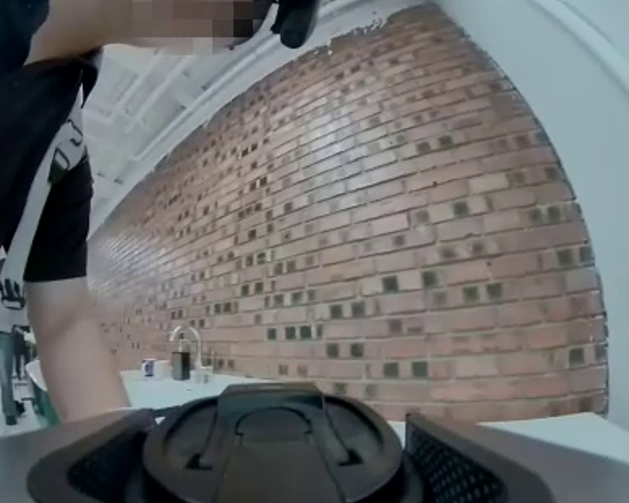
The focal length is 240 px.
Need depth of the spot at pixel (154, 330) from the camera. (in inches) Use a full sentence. The distance between the lens and the spot at pixel (154, 330) is 48.6 inches.
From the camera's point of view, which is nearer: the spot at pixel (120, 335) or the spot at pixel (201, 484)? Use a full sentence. When the spot at pixel (120, 335) and the spot at pixel (201, 484) are compared by distance to the camera, the closer is the spot at pixel (201, 484).
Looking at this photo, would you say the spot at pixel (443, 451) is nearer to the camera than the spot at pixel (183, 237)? Yes
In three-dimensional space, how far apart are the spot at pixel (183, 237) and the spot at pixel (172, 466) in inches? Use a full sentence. The 3D distance between the spot at pixel (183, 237) and the spot at pixel (172, 466) comes to 56.5 inches.
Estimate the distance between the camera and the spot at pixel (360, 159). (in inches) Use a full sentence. The distance from the camera to the spot at pixel (360, 159) comes out to 34.3 inches.
